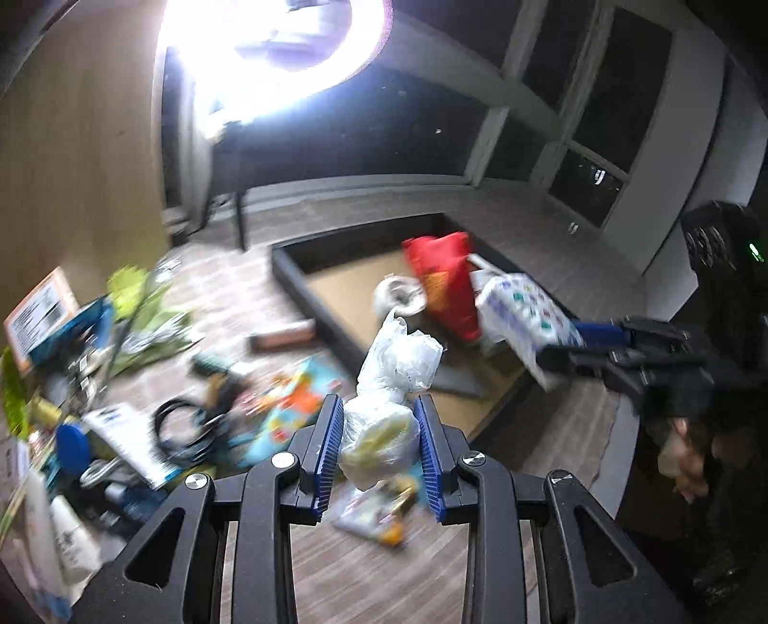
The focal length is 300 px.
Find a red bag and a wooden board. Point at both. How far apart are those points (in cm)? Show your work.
Red bag: at (438, 260), depth ≈ 27.2 cm
Wooden board: at (345, 287), depth ≈ 36.2 cm
Gap across the image ≈ 10.0 cm
Depth gap = 36.2 − 27.2 = 9.0 cm
Distance = √(gap across the image² + depth gap²) = √(10.0² + 9.0²) = 13.5 cm
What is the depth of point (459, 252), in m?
0.26
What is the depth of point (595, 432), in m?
0.30
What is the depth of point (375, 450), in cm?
9.5
